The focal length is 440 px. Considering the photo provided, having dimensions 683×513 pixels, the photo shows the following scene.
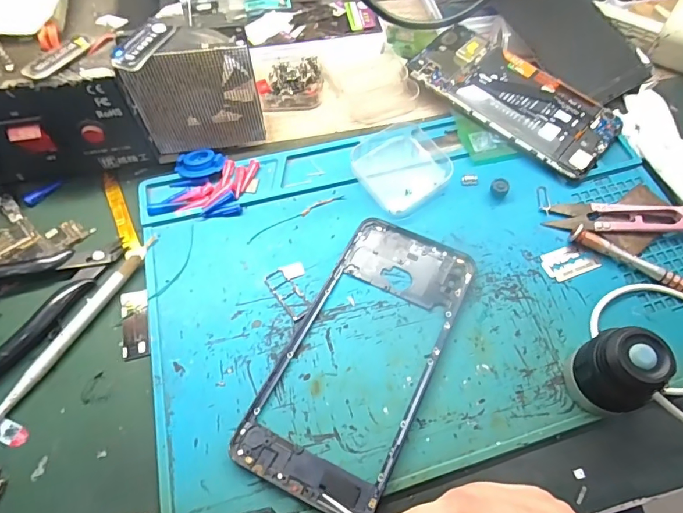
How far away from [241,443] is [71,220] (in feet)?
0.666

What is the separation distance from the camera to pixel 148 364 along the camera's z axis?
0.903 feet

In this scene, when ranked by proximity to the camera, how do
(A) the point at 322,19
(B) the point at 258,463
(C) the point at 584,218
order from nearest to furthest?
(B) the point at 258,463 → (C) the point at 584,218 → (A) the point at 322,19

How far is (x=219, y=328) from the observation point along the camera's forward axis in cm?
28.4

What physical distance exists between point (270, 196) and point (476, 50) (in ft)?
0.727

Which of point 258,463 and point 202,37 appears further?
point 202,37

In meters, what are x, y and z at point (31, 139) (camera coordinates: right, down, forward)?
(-0.195, -0.073, 0.297)

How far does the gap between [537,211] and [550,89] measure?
11.5 cm

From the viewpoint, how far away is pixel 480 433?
245 mm

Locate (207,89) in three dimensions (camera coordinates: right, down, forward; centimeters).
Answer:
(-8.9, -11.2, 30.7)

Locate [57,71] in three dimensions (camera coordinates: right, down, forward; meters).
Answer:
(-0.164, -0.107, 0.272)

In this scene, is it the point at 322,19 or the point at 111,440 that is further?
the point at 322,19

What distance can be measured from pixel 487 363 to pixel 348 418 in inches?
3.58

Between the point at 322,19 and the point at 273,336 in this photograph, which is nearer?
the point at 273,336

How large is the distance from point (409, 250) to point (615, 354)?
141 millimetres

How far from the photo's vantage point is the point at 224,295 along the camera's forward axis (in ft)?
0.969

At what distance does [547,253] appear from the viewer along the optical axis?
300mm

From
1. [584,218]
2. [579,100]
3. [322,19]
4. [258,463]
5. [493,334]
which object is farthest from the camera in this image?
[322,19]

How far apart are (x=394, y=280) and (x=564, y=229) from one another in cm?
13.1

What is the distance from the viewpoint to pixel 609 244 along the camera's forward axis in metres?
0.289

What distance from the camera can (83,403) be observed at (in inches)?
10.50

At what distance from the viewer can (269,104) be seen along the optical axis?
1.266 ft

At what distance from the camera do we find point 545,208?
314mm
